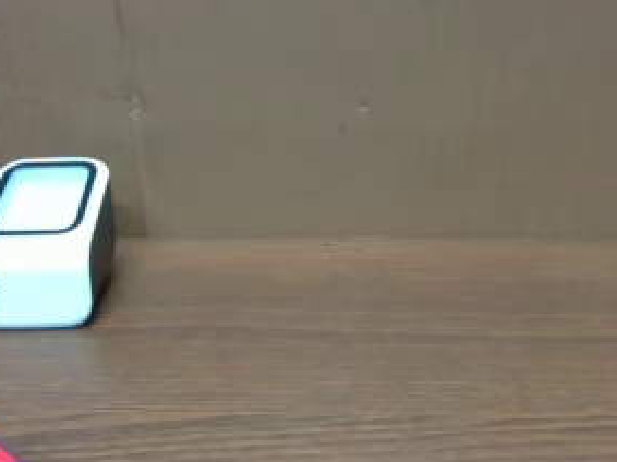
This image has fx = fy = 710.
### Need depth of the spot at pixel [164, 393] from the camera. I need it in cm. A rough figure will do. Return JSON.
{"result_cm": 43}

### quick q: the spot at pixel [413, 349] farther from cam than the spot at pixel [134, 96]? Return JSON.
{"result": false}

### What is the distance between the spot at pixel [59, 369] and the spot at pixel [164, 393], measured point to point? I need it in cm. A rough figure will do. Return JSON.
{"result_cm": 8}

